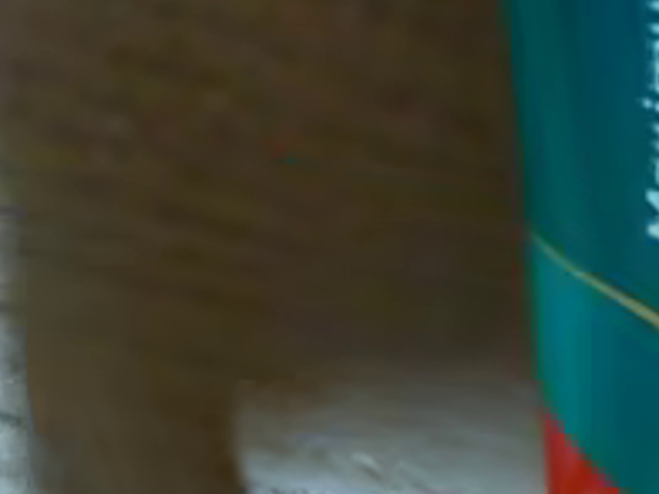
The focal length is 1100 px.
Give me the depth of point column 586, row 247.

Approximately 2.9 inches.

What's the 3D distance point column 583, row 58 to point column 401, row 72?

It comes to 0.6 inches.

Say the depth of point column 216, row 136.

Maybe 3.3 inches.

